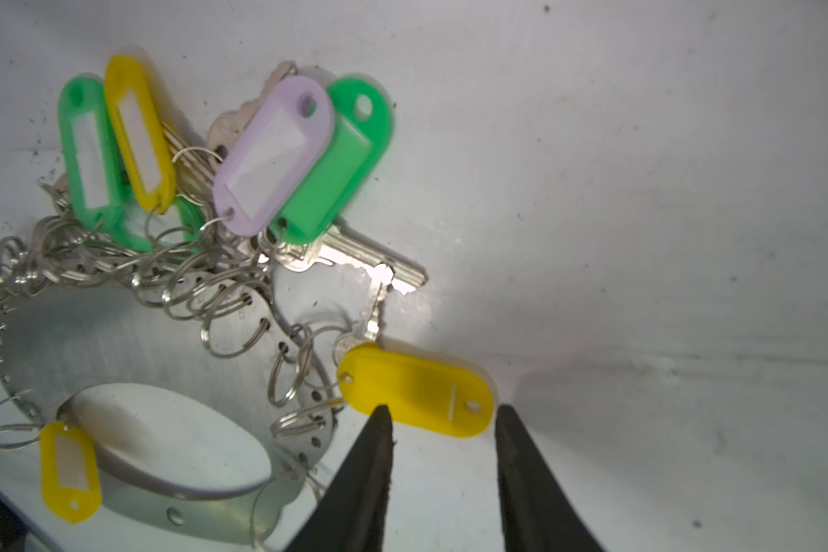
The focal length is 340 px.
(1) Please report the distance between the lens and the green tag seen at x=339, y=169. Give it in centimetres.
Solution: 9.4 centimetres
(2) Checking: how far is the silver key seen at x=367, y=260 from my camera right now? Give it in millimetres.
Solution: 102 millimetres
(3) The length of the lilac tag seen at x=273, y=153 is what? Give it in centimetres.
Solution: 5.0 centimetres
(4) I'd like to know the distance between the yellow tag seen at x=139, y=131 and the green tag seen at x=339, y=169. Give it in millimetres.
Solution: 69 millimetres
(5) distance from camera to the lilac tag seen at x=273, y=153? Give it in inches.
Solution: 3.8 inches
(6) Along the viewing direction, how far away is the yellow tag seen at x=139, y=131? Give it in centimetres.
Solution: 10.8 centimetres
